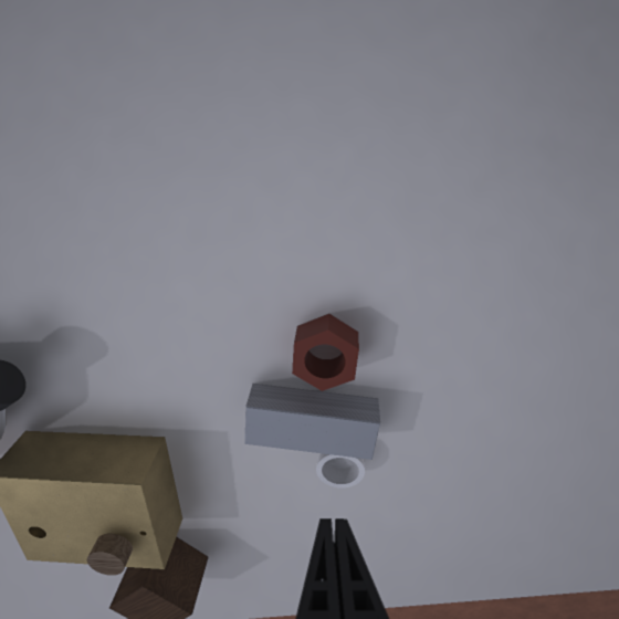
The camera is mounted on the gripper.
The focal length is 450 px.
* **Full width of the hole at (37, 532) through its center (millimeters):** 13 millimetres
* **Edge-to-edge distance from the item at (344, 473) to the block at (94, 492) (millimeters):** 114 millimetres
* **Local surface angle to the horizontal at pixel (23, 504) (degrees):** 0°
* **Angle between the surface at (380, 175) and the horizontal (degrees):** 0°
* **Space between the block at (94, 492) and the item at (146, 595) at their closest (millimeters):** 15 millimetres
